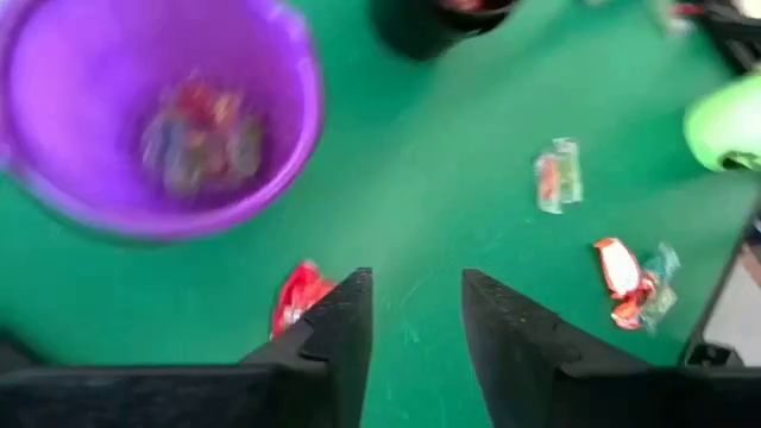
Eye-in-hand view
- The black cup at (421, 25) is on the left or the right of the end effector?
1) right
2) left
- 1
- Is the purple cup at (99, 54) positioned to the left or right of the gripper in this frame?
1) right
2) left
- 2
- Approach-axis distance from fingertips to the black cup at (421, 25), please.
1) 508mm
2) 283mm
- 2
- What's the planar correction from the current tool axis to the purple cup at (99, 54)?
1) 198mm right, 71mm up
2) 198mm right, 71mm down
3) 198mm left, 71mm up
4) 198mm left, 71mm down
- 3
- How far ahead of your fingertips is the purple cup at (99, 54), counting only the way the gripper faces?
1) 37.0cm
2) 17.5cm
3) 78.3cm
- 2
